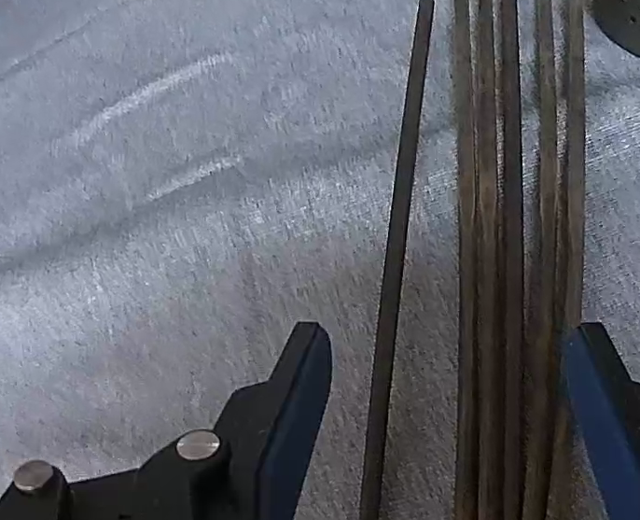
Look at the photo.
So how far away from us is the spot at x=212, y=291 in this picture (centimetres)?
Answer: 20.6 cm.
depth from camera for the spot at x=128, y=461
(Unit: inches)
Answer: 7.3 in.
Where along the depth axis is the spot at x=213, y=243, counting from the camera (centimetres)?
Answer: 21.5 cm.
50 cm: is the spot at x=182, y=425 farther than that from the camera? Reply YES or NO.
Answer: NO.
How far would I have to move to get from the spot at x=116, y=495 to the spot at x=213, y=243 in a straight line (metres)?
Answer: 0.140 m.
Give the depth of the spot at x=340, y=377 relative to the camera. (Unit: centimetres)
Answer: 17.7 cm.
